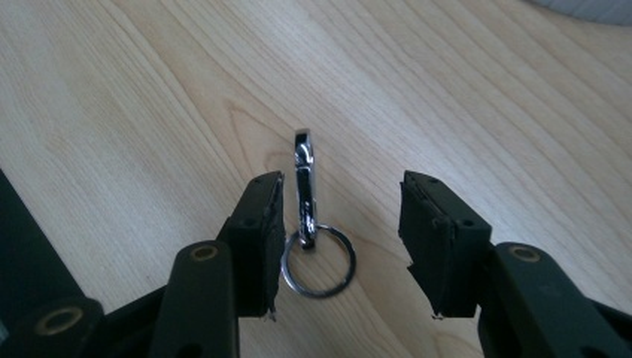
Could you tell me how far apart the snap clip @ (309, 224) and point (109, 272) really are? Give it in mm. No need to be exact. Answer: Approximately 90 millimetres.
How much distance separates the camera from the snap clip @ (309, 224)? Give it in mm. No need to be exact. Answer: Approximately 133 millimetres.
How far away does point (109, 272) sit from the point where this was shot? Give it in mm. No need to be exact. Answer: Approximately 139 millimetres.
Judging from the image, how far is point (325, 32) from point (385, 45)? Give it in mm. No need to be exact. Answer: Approximately 28 millimetres.
